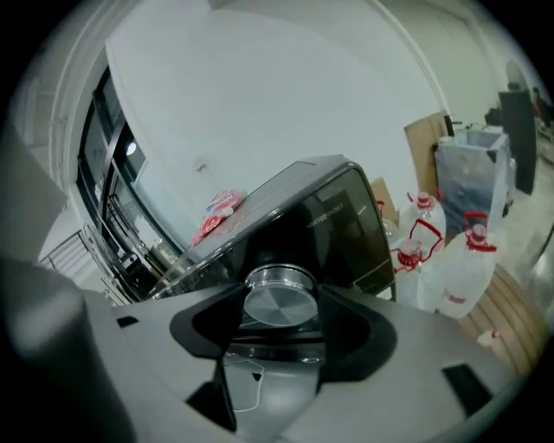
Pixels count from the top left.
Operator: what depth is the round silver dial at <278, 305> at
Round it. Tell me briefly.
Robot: The range from the camera to the round silver dial at <278, 305> is 9 cm.
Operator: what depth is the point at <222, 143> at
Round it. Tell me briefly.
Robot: The range from the camera to the point at <222, 143> is 71 cm.
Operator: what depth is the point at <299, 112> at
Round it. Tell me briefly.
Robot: The range from the camera to the point at <299, 112> is 62 cm.
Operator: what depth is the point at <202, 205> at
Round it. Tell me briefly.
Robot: The range from the camera to the point at <202, 205> is 90 cm.
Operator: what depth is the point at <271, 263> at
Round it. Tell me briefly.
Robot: The range from the camera to the point at <271, 263> is 10 cm.
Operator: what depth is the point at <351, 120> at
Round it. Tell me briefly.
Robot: The range from the camera to the point at <351, 120> is 61 cm.
